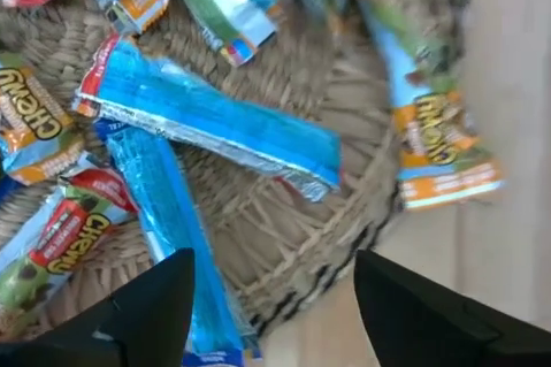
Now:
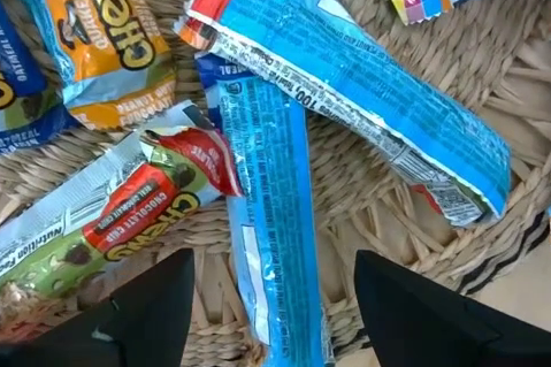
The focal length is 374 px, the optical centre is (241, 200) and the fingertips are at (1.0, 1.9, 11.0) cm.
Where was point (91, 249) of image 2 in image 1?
[35, 265]
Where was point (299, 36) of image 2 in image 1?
[147, 94]
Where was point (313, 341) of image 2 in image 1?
[221, 313]
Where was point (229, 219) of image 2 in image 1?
[140, 230]
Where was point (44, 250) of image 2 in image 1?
[6, 275]
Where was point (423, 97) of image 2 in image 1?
[245, 113]
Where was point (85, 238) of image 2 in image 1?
[30, 259]
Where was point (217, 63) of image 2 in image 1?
[107, 123]
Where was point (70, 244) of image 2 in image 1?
[21, 265]
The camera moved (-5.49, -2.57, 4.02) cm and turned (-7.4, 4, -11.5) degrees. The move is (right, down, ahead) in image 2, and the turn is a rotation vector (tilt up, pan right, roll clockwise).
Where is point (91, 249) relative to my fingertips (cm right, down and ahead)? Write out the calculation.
Same point in image 1: (35, 265)
Lens distortion: small
With the camera's turn undone = (35, 265) rotated by (7.4, -4, 11.5) degrees = (-3, 172)
Shift in x = -3 - 91 = -94 px
Pixels from centre = -3 - 241 = -244 px
Depth = (focal length * move right - pixels from centre * move ahead) / shift = (374 * (-5.49) - (-244) * 4.02) / (-94) = (-2053.26 - (-980.88)) / (-94) = -1072.38 / (-94) = 11.4 cm
Right of the camera = (x - centre x) * depth / focal length = (91 - 241) * 11.4 / 374 = -4.6 cm
Down from the camera = (y - centre y) * depth / focal length = (249 - 200) * 11.4 / 374 = 1.5 cm
From the fingertips = (right, down, depth) - fingertips = (-4.6, 1.5, 11.4) - (1.0, 1.9, 11.0) = (-5.6, -0.4, 0.4) cm
Is that point where the fingertips would close? no
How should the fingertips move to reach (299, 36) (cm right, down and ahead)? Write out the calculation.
Same point in image 1: (147, 94)
Lens distortion: small
With the camera's turn undone = (147, 94) rotated by (7.4, -4, 11.5) degrees = (143, 16)
Shift in x = 143 - 299 = -156 px
Pixels from centre = 143 - 241 = -98 px
Depth = (focal length * move right - pixels from centre * move ahead) / shift = (374 * (-5.49) - (-98) * 4.02) / (-156) = (-2053.26 - (-393.96)) / (-156) = -1659.3 / (-156) = 10.6 cm
Right of the camera = (x - centre x) * depth / focal length = (299 - 241) * 10.6 / 374 = 1.6 cm
Down from the camera = (y - centre y) * depth / focal length = (36 - 200) * 10.6 / 374 = -4.6 cm
From the fingertips = (right, down, depth) - fingertips = (1.6, -4.6, 10.6) - (1.0, 1.9, 11.0) = (0.6, -6.5, -0.4) cm
Is that point where the fingertips would close? no
